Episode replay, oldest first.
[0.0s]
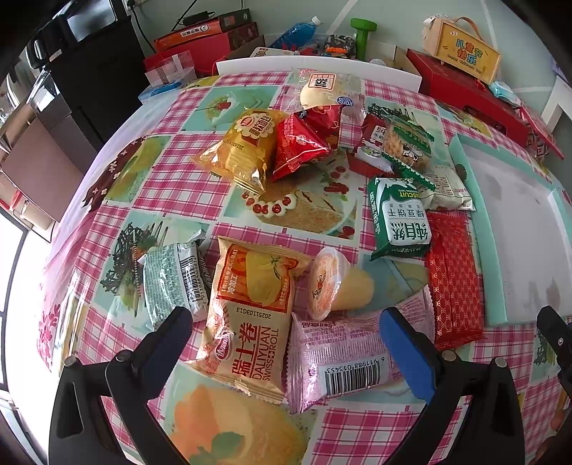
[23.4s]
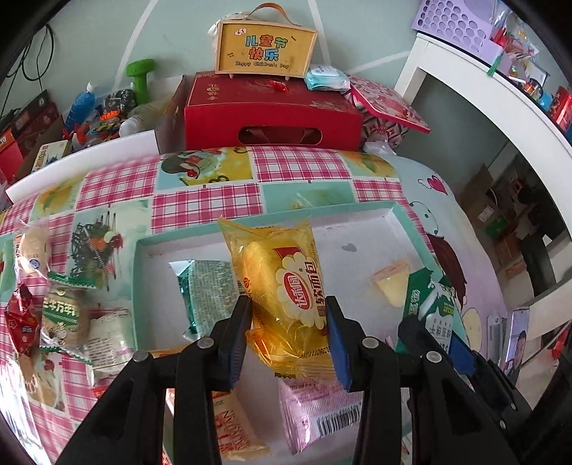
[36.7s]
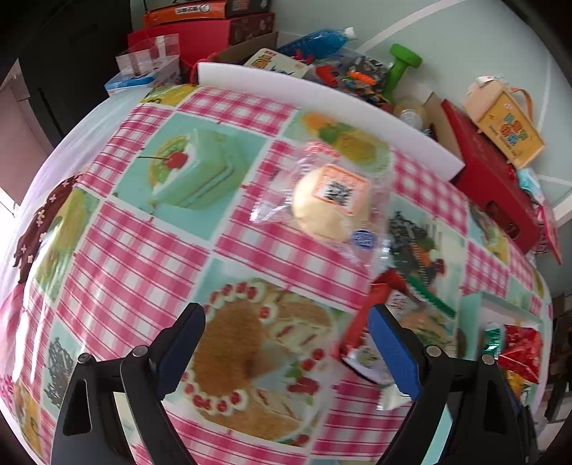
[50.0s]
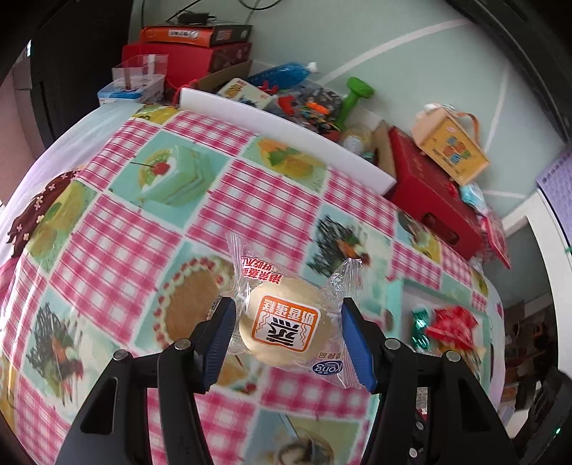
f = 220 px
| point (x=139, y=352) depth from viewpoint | 14.3 cm |
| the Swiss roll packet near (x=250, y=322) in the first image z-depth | 12.4 cm |
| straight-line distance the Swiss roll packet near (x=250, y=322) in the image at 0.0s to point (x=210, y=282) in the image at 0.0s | 5.7 cm |
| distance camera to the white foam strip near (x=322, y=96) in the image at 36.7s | 22.5 cm |
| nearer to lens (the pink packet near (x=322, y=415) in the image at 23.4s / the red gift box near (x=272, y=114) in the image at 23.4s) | the pink packet |
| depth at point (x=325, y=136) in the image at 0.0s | 17.9 cm |
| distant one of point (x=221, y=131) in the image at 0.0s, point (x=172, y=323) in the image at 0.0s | point (x=221, y=131) in the image at 0.0s |
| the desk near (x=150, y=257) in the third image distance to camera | 14.7 cm |
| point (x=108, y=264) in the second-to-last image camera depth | 13.8 cm |
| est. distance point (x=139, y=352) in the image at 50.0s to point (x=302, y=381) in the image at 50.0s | 15.2 cm |
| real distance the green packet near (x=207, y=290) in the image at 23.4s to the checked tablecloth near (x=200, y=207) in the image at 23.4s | 10.9 cm |
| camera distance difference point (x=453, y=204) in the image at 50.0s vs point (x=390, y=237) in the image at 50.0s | 10.1 cm |
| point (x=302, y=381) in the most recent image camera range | 18.1 cm |
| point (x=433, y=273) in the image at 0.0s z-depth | 14.6 cm |
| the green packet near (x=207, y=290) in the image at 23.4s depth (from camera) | 15.1 cm |
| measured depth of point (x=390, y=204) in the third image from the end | 24.9 cm |
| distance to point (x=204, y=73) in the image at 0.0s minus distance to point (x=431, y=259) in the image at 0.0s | 28.2 cm |
